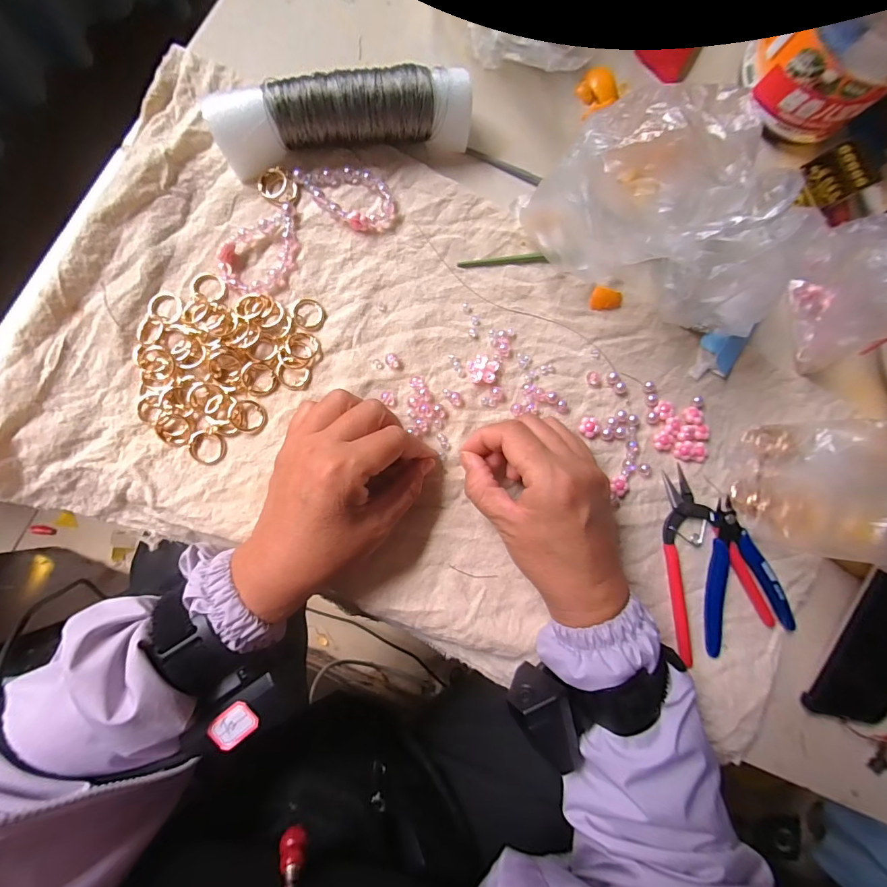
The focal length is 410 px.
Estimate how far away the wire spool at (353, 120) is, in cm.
28.9
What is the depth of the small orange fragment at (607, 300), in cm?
32.6
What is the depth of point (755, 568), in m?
0.32
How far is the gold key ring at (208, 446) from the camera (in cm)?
27.8
